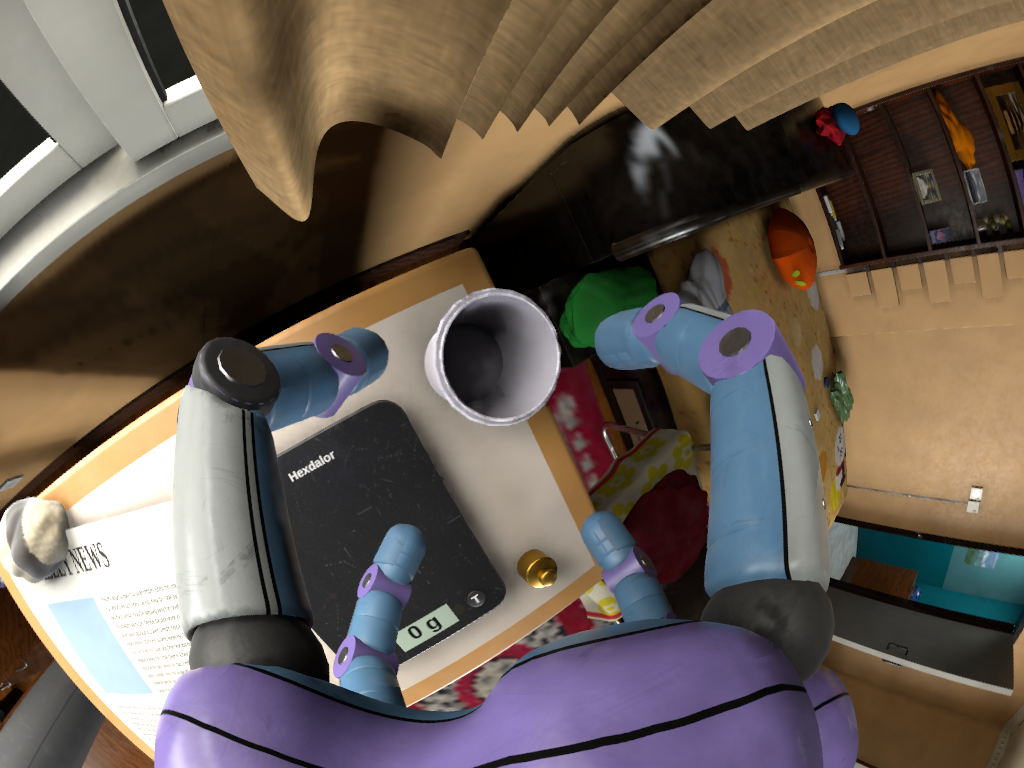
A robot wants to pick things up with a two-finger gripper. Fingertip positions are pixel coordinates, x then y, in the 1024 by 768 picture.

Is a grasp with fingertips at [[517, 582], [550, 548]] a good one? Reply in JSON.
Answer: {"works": true}

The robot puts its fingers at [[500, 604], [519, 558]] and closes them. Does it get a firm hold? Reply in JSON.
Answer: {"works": false, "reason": "slips"}

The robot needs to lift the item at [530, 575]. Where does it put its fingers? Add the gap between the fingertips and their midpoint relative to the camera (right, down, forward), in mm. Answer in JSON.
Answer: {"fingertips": [[515, 586], [552, 545]], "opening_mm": 54, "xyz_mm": [21, 176, 354]}

